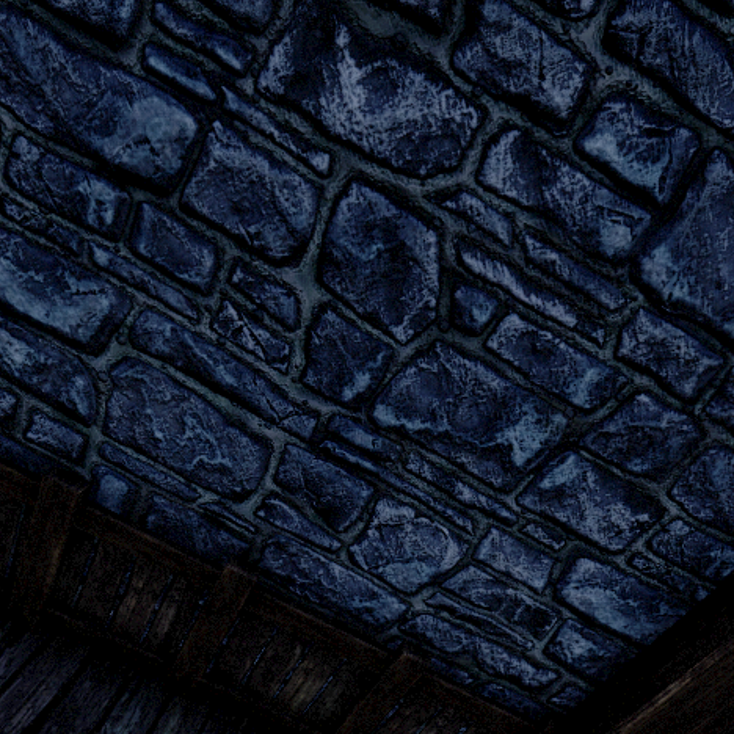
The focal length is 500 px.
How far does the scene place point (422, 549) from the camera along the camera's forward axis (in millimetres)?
2325

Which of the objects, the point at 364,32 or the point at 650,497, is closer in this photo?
the point at 364,32

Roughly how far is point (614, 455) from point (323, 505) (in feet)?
4.33

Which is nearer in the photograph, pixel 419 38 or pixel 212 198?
pixel 419 38

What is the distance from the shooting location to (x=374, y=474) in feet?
7.34

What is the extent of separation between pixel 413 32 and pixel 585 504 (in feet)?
6.16

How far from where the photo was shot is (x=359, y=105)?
1784 mm

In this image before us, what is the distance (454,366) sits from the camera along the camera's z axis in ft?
6.58

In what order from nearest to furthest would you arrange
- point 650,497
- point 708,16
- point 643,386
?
point 708,16
point 643,386
point 650,497

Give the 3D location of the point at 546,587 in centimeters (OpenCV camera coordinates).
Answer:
(87, 107, 227)

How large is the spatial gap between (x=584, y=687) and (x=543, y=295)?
2.13 metres

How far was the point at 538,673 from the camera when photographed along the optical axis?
2452mm

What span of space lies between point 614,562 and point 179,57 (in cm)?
262

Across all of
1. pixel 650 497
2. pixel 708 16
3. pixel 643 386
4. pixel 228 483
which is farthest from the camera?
pixel 228 483

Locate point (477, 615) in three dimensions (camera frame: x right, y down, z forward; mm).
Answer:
(565, 1273, 2395)

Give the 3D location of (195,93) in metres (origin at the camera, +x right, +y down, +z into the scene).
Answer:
(-0.57, -0.91, 1.88)

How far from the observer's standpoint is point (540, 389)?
6.44 ft

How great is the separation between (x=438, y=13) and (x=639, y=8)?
597mm

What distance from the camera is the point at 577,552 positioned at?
2.17 metres

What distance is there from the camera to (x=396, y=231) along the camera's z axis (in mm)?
1887

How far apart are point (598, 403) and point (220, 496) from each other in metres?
1.77

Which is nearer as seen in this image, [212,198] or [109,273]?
[212,198]

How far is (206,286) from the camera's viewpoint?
2099mm
